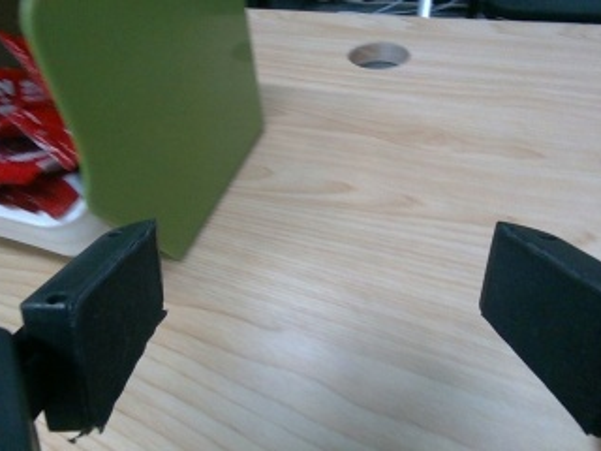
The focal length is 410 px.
Relative to the camera, the point at <100, 416> sits at a depth of 6.6 cm.
In this image, the depth of the point at <215, 273> is roughly 19.8 cm.
In the real scene, the point at <169, 248> and the green box at <147, 104> are separated by 6.7 cm, point to point.
The estimated depth of the green box at <147, 104> from the camera is 15.6 cm.
The direct distance between the point at <124, 250> and the point at <397, 222> works out to 16.1 cm.
The distance between the lens and the point at <530, 320> is 8.2 cm.
The range from the camera to the point at <124, 250> is 7.5 cm.
The point at <397, 222> has a depth from the camera of 21.3 cm.
